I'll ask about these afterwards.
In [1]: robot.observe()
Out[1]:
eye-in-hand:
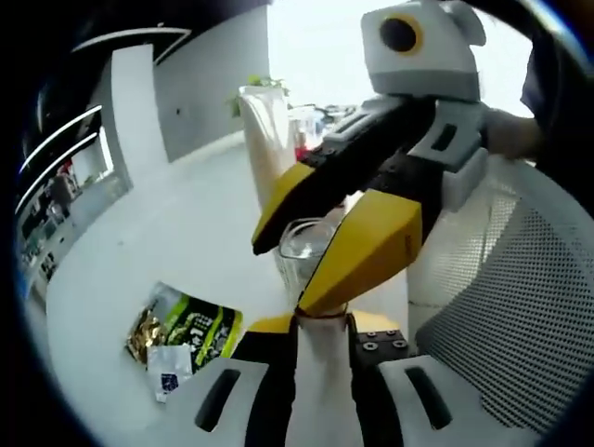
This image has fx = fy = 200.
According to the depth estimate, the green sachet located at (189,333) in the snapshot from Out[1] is 15.3 cm from the camera.
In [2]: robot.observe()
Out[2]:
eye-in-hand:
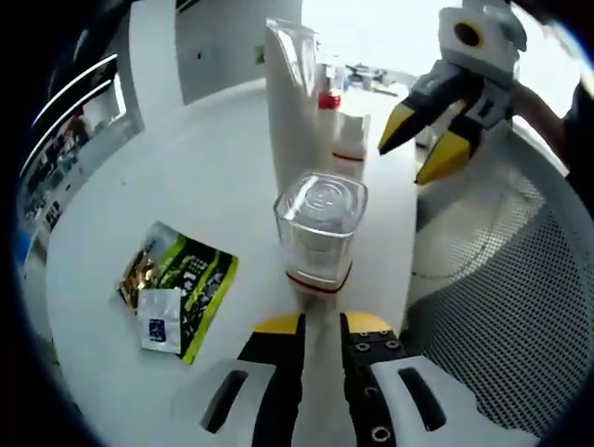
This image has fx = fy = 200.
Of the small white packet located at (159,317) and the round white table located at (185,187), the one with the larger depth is the round white table.
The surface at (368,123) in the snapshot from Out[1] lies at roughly 10.0 cm from the camera.
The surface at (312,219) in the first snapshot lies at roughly 10.2 cm from the camera.
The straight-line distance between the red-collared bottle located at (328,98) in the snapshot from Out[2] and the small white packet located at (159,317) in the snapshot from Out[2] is 24.7 cm.
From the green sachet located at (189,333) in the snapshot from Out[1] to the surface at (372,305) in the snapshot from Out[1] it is 19.2 cm.
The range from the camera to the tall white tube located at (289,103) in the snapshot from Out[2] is 9.0 cm.
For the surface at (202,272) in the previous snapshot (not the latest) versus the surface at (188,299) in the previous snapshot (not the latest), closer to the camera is the surface at (188,299) in the previous snapshot (not the latest).
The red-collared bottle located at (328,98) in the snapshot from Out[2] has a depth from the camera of 13.2 cm.
